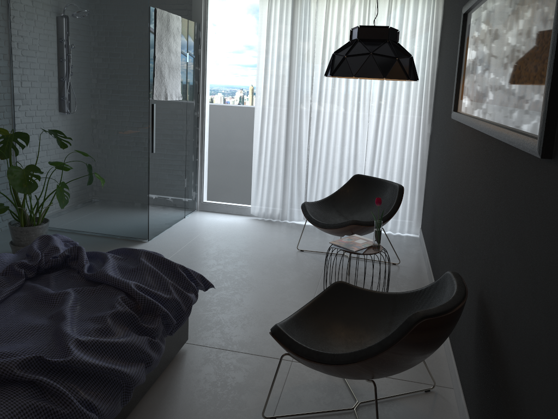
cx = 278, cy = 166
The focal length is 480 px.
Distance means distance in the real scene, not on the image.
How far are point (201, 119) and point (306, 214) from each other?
6.23 ft

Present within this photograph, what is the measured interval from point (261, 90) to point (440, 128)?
77.4 inches

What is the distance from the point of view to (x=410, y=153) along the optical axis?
4.92 metres

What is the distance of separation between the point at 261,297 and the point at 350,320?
3.56 ft

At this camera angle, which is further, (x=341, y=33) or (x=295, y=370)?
(x=341, y=33)

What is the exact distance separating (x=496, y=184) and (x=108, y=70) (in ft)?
11.4

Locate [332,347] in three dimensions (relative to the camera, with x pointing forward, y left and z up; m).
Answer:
(2.29, -0.25, -0.86)

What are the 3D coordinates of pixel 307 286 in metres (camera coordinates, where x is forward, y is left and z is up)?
(3.66, -0.22, -0.91)

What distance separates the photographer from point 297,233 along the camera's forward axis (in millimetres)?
4957

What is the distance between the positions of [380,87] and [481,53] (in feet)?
7.70

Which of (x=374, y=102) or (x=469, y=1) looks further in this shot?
(x=374, y=102)

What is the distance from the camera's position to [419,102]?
484cm

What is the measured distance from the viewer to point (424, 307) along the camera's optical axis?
2.32 metres

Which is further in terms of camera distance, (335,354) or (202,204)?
(202,204)

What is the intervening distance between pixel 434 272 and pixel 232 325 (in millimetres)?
1633

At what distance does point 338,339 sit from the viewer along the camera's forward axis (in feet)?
7.78

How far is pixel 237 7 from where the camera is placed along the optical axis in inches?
205

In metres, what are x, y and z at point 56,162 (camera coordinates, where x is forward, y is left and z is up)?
(4.24, 1.96, 0.04)

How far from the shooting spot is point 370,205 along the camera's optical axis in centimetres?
445

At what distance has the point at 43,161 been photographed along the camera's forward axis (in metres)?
4.57

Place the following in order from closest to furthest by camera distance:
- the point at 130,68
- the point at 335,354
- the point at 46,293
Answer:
the point at 335,354 → the point at 46,293 → the point at 130,68

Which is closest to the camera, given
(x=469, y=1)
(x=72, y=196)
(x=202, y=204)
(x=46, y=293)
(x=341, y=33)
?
(x=46, y=293)

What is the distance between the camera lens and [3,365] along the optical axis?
152 cm
